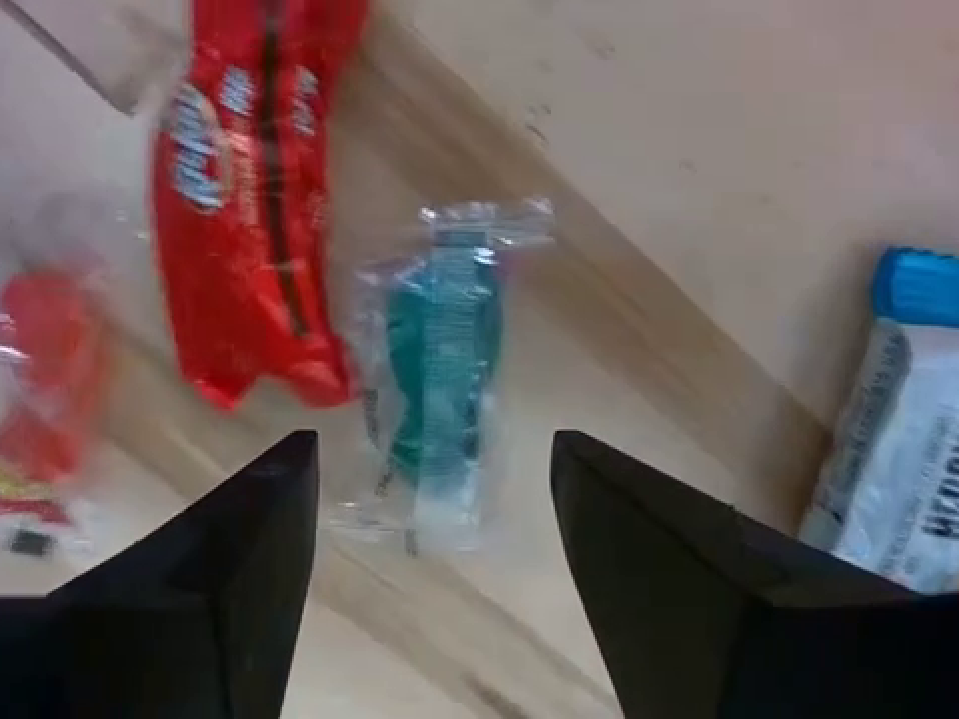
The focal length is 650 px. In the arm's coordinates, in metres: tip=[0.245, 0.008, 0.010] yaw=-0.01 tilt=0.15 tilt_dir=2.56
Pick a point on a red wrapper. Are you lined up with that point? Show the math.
Red wrapper: at (240, 148)
Spot straight below the gripper: (456, 436)
Gap right in the picture ≈ -0.034 m
Gap up in the picture ≈ 0.051 m
Picture right, in the arm's axes = (cos(yaw), sin(yaw)) = (cos(-0.01), sin(-0.01)) = (1.000, -0.010)
Picture up, in the arm's axes = (-sin(yaw), cos(yaw)) = (0.010, 1.000)
Move = gap right × picture right + gap up × picture up = -0.034 × (1.000, -0.010) + 0.051 × (0.010, 1.000) = (-0.033, 0.051) m
Target = tip + move = (0.245, 0.008) + (-0.033, 0.051) = (0.212, 0.059) m
Length of the move = √((-0.033)² + 0.051²) = 0.061 m
Lined up (within 0.02 m)? 0.061 ≥ 0.02, so no
